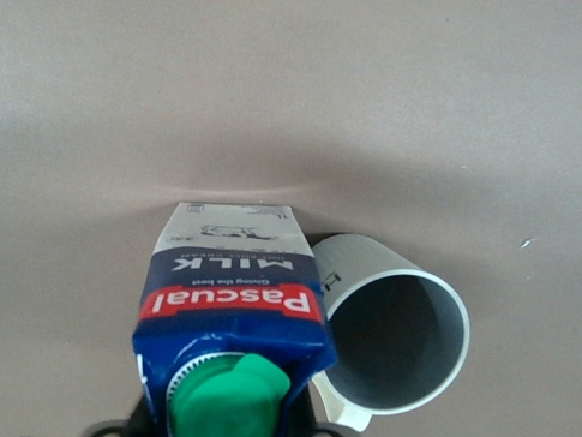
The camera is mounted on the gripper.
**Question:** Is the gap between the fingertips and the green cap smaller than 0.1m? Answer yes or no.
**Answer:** Yes.

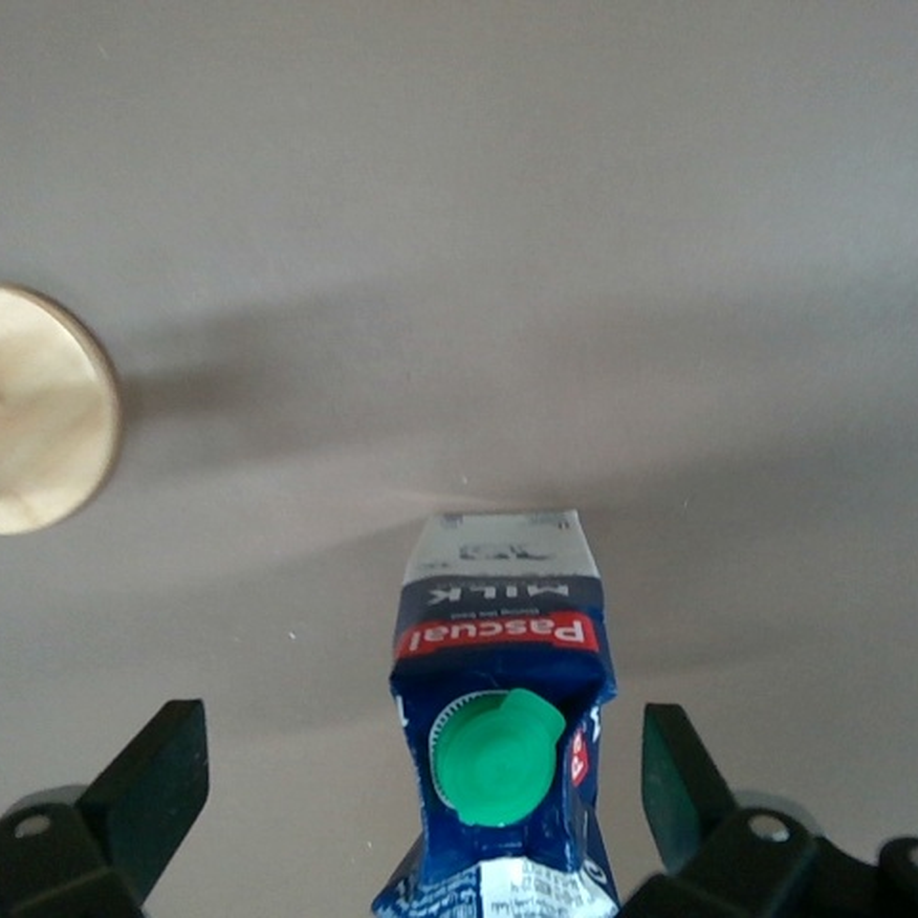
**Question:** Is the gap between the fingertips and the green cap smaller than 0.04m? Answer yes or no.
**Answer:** Yes.

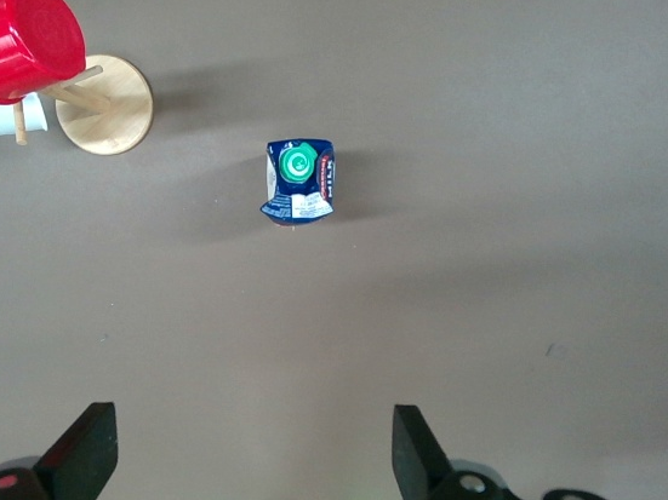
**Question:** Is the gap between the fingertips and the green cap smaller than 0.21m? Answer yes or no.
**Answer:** No.

